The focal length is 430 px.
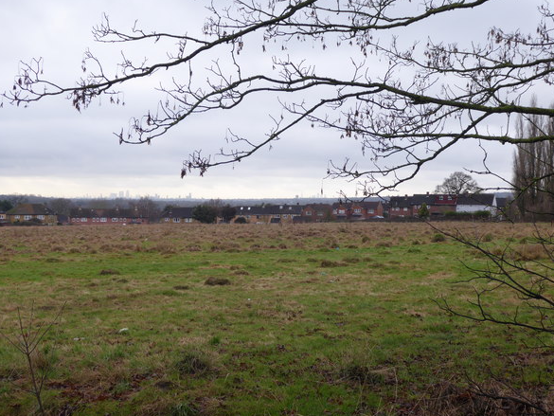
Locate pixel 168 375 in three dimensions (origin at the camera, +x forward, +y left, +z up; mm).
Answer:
(5674, 1458, -2247)

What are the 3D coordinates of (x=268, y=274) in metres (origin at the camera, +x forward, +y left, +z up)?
(14.27, 0.29, -2.23)

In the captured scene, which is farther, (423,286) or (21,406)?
(423,286)

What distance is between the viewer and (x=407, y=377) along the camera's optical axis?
552 centimetres

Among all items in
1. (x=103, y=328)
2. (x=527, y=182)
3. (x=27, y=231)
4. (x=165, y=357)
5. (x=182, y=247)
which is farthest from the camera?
(x=27, y=231)

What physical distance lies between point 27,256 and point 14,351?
15.2 metres

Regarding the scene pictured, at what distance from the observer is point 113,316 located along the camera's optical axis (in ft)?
29.9

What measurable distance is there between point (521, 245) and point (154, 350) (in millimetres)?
16205

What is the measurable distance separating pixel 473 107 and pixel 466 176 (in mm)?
1017

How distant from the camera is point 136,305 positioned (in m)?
10.1

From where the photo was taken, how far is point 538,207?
6.69 meters

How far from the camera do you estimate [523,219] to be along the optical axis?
460 centimetres

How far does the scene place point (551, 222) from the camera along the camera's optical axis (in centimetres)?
418

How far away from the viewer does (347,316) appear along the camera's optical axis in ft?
28.7

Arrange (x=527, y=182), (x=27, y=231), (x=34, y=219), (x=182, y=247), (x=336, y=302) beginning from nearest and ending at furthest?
(x=527, y=182), (x=336, y=302), (x=182, y=247), (x=27, y=231), (x=34, y=219)

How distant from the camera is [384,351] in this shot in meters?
6.52

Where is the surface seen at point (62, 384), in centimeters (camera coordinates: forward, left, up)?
(561, 285, -233)

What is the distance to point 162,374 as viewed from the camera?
575 cm

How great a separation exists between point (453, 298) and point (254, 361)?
18.8ft

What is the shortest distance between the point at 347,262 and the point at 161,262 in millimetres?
7846

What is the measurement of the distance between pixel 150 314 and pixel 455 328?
6.15 metres

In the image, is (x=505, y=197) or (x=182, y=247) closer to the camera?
(x=505, y=197)
